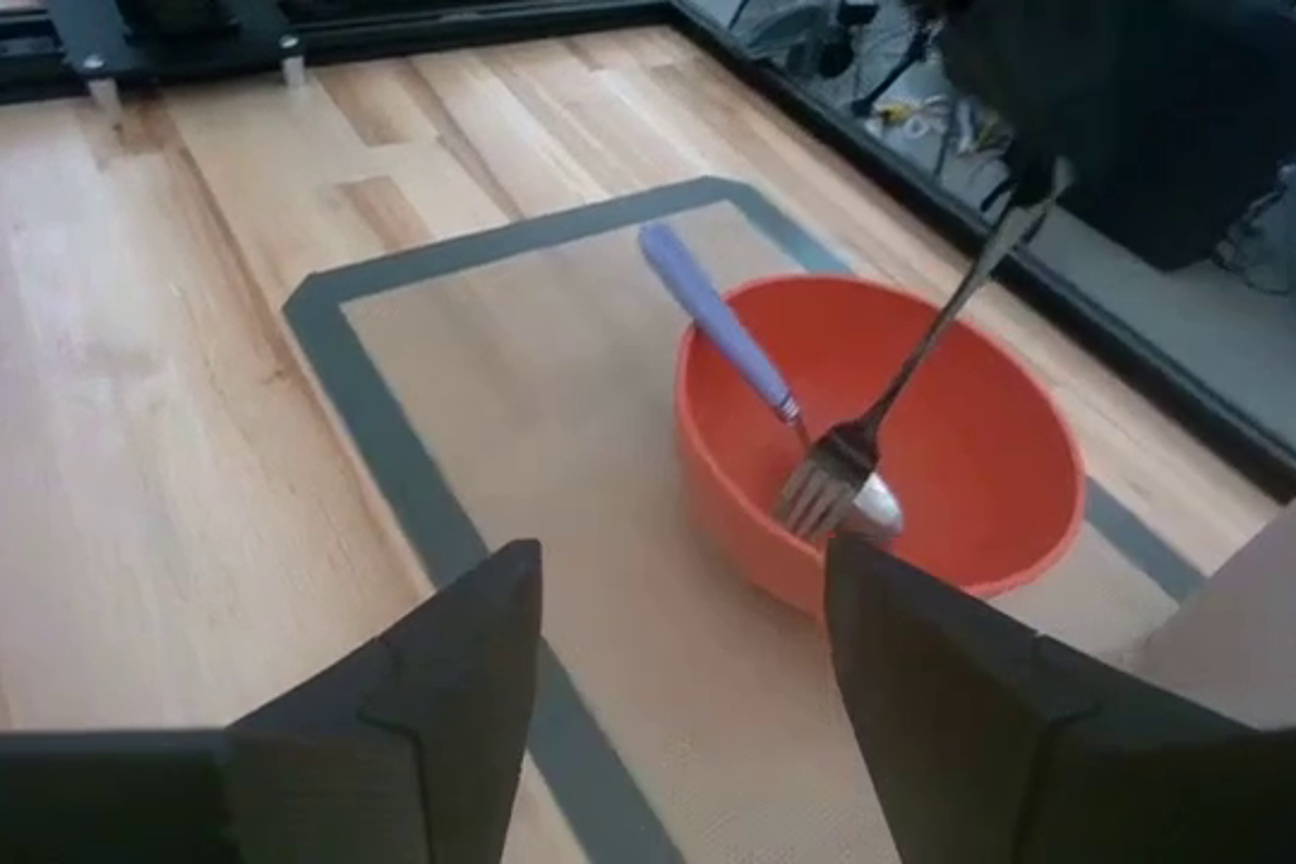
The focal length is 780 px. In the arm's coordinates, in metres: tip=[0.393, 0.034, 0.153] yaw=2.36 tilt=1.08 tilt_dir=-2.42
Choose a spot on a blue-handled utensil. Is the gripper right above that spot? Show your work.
Blue-handled utensil: pixel (714, 322)
Where the gripper would land: (585, 860)
Gap right in the image ~ 0.039 m
Gap up in the image ~ 0.172 m
Image right, in the arm's axes = (cos(yaw), sin(yaw)) = (cos(2.36), sin(2.36)) = (-0.710, 0.704)
Image up, in the arm's axes = (-sin(yaw), cos(yaw)) = (-0.704, -0.710)
Move = gap right * image right + gap up * image up = 0.039 * (-0.710, 0.704) + 0.172 * (-0.704, -0.710) = (-0.149, -0.095) m
Target = tip + move = (0.393, 0.034) + (-0.149, -0.095) = (0.244, -0.061) m
Distance to move = sqrt((-0.149)**2 + (-0.095)**2) = 0.177 m
Lined up (within 0.02 m)? 0.177 >= 0.02, so no
